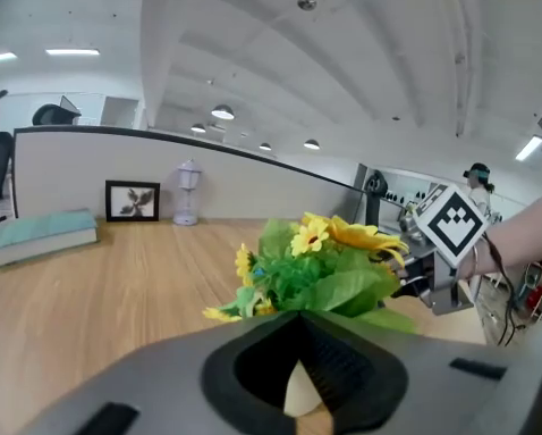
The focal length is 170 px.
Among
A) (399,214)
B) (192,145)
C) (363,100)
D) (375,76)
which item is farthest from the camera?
(363,100)

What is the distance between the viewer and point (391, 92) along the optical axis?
2853 millimetres

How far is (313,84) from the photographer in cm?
365.4

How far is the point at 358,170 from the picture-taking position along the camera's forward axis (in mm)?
5584

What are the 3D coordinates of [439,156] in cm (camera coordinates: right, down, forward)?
(458.5, -181.6, 326.1)

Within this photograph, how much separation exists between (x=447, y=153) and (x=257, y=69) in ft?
17.596

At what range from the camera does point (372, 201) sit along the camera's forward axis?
0.949 metres

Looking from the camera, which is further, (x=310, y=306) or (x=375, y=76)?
(x=375, y=76)

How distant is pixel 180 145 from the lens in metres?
0.486

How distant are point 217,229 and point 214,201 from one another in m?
0.138

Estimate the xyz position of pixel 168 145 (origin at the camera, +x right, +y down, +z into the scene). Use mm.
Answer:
(-308, -212, 464)

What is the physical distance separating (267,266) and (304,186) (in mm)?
771

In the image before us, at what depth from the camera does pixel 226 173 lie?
602mm

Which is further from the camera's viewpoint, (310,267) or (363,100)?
(363,100)

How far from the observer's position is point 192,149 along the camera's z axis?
1.670 feet

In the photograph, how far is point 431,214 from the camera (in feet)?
0.433

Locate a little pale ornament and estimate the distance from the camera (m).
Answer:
(186,190), 0.494 m

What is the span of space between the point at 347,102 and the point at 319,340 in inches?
218.40
